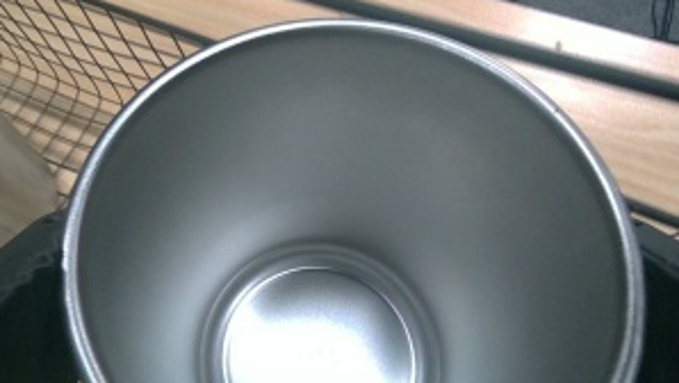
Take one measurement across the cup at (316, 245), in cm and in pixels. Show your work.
Physical size ≈ 7.8 cm
Opposite edges: (64, 245), (634, 245)
Size in pixels = 634 - 64 = 570 px
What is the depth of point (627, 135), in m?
0.223
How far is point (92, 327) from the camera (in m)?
0.065
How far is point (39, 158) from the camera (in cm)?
21.4
